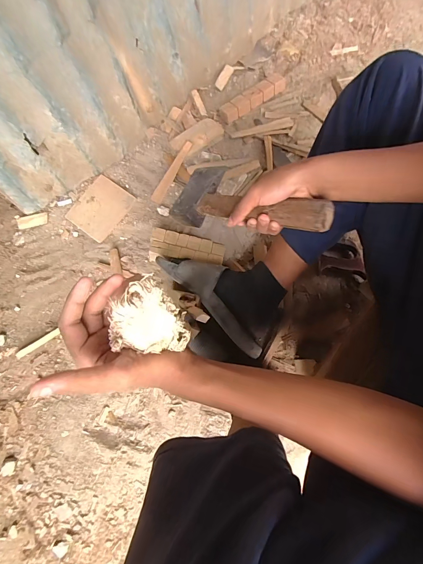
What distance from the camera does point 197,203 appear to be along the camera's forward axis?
48.0 cm

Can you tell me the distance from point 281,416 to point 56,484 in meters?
0.526

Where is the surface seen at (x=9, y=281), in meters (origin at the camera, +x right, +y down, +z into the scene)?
(-0.462, -0.002, 0.700)

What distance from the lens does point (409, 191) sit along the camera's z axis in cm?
33.2

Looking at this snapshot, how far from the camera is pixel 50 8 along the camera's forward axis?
493 millimetres

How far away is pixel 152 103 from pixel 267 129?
0.294m

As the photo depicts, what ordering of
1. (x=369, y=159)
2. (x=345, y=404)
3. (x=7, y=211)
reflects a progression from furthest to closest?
(x=7, y=211) > (x=369, y=159) > (x=345, y=404)

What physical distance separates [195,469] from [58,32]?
0.684m

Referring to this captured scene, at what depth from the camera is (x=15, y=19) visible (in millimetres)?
468

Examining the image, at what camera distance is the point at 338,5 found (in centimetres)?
88.5

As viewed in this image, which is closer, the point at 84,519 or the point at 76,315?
the point at 76,315

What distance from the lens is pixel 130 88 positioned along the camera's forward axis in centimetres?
68.0

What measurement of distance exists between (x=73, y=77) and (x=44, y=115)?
3.56 inches

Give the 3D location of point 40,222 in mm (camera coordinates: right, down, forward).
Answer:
(-406, -142, 725)

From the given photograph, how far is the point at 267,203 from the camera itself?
37.9cm

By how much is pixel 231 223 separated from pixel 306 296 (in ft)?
0.960

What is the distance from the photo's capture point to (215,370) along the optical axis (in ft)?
0.855

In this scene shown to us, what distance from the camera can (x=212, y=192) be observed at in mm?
489

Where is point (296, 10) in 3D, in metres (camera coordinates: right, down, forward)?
(0.249, -0.792, 0.890)

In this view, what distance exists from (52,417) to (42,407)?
3.0cm

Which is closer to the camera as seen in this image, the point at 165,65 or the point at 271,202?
the point at 271,202

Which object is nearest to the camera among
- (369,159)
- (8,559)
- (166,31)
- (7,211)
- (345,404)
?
(345,404)

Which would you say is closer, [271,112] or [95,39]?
[95,39]
